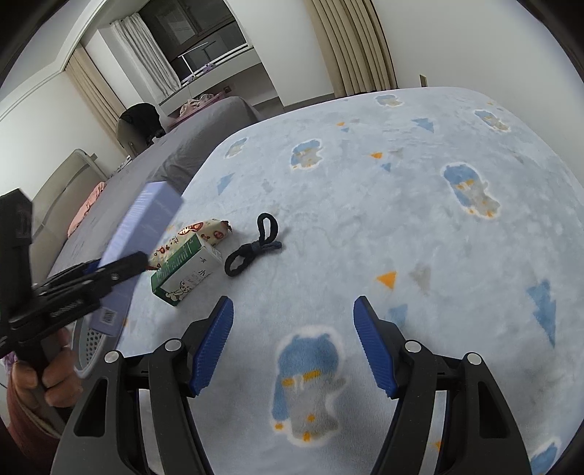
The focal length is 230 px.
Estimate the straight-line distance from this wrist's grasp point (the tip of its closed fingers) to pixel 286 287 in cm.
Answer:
6.3

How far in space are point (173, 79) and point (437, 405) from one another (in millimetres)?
3388

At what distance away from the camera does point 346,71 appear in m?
1.33

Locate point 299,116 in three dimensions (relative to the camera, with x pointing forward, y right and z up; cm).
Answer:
(43.7, 1.3, 29.6)

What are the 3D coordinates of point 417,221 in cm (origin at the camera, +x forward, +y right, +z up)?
(17.9, 11.1, 2.5)

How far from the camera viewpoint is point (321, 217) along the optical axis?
0.23m

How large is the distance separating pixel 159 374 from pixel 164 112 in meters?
3.04

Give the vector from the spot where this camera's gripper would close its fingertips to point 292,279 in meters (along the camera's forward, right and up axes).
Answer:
(0.065, -0.002, 0.011)

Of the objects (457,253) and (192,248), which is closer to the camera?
(457,253)

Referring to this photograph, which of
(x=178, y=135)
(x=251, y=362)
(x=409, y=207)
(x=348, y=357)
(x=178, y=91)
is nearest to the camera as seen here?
(x=348, y=357)

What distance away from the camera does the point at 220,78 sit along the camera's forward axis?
1728mm

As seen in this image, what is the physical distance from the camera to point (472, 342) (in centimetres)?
10.6

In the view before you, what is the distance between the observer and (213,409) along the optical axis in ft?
0.47

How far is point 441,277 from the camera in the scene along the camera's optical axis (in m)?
0.14

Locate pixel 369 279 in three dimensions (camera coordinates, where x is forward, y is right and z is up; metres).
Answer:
(0.167, 0.060, -0.023)

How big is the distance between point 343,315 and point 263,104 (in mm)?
2781

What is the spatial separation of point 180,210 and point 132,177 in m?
0.73

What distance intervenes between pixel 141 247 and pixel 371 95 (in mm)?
519

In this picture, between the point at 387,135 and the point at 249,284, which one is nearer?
the point at 249,284

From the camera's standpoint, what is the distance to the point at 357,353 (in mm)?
137

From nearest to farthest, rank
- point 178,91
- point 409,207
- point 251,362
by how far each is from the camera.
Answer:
point 251,362 → point 409,207 → point 178,91

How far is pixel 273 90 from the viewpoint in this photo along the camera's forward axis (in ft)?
6.80

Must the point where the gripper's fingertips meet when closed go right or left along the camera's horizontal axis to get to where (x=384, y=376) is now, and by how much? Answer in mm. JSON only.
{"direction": "right", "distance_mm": 32}

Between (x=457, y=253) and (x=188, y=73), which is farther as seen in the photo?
(x=188, y=73)

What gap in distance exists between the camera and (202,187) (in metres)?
0.39

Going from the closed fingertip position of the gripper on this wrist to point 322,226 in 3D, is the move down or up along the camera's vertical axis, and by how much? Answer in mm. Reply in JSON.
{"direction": "up", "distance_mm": 59}

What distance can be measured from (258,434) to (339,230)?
18.8 cm
